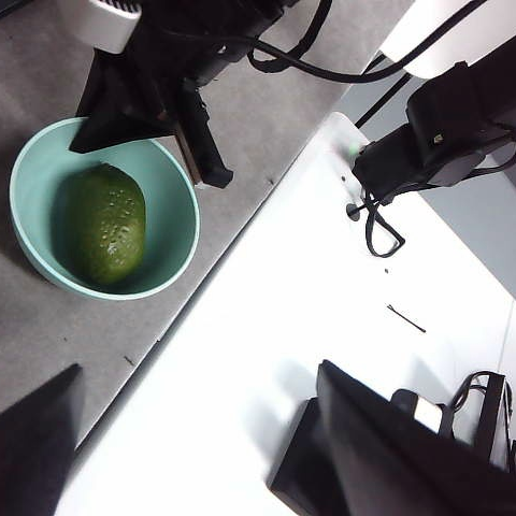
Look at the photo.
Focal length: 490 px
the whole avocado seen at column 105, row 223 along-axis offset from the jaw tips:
17.9 cm
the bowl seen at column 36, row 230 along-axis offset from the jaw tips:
20.0 cm
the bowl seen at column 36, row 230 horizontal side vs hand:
Left
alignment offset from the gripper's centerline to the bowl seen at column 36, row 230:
11.0 cm to the left, then 2.3 cm down
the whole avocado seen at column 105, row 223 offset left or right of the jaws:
6.0 cm to the left
